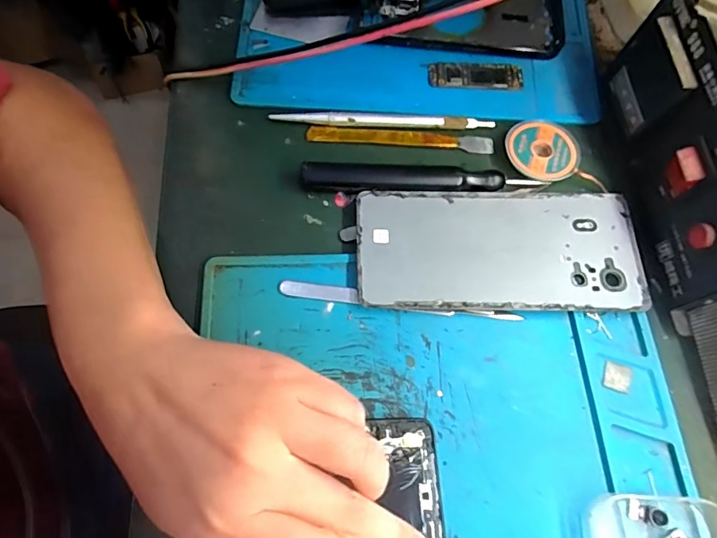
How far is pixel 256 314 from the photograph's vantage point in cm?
25.9

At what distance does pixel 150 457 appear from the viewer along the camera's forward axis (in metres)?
0.178

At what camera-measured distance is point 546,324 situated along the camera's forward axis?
269 millimetres

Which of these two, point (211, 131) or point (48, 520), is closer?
point (211, 131)

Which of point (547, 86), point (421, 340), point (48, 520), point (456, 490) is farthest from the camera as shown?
point (48, 520)

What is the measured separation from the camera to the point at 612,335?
27.1 cm

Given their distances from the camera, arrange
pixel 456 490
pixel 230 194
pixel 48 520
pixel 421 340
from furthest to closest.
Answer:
pixel 48 520 > pixel 230 194 > pixel 421 340 > pixel 456 490

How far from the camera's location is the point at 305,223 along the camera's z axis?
0.285 metres

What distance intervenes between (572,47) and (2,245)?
608 millimetres

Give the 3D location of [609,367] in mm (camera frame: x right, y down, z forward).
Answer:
(134, 52, 262)

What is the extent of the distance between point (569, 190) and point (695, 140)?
6.3 centimetres

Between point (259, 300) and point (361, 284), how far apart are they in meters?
0.059

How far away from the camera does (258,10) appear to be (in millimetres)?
331

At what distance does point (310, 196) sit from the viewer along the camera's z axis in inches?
11.49

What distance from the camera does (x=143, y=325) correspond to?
0.664 feet

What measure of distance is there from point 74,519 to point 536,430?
380 millimetres

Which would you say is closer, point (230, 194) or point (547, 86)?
point (230, 194)

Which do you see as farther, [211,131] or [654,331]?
[211,131]

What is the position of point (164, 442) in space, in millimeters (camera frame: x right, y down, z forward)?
(-76, 68, 176)

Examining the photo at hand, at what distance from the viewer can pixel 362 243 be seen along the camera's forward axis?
27.4cm

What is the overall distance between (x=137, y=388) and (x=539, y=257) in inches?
8.78

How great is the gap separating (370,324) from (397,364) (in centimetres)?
2.6

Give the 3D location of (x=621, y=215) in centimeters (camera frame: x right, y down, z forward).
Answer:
(15.5, -3.2, 29.1)
